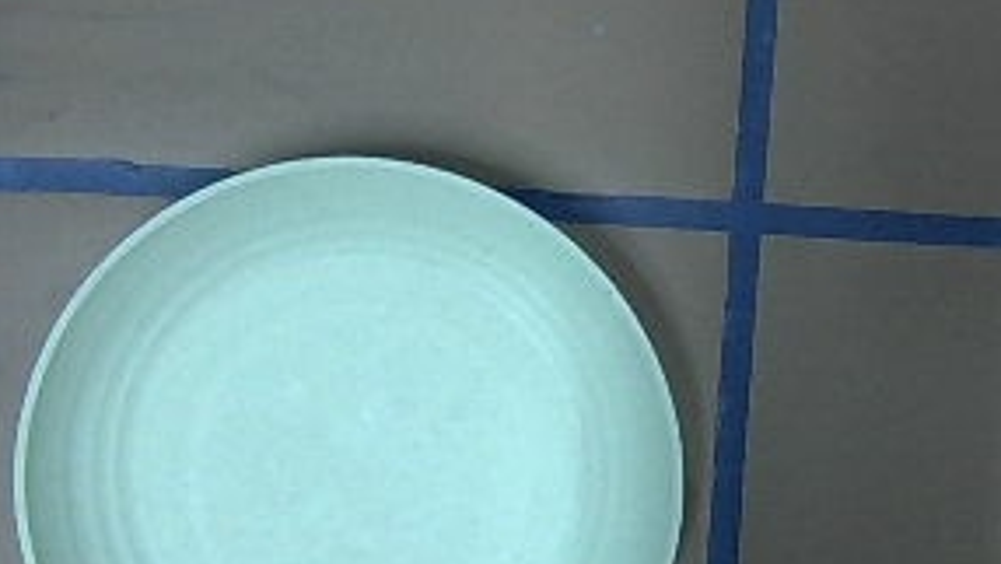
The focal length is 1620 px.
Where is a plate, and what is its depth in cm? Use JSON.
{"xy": [351, 474], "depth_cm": 51.4}
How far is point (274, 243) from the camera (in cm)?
50.3
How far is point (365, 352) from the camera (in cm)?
51.1
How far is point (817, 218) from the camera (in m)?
0.521
